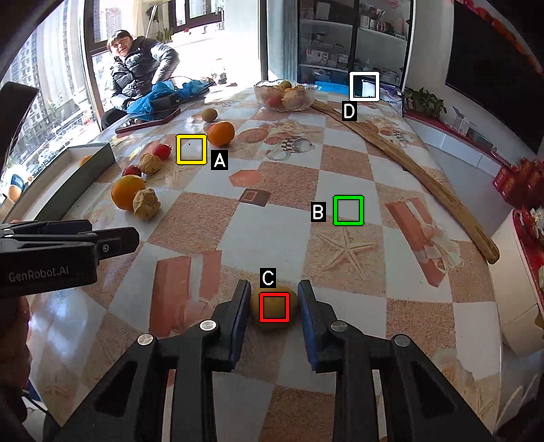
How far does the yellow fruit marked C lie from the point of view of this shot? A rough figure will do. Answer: 10 centimeters
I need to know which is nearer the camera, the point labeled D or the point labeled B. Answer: the point labeled B
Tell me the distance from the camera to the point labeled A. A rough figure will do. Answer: 25 centimeters
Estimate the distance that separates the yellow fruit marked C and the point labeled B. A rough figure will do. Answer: 11 centimeters
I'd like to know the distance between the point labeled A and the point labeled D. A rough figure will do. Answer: 158 centimeters
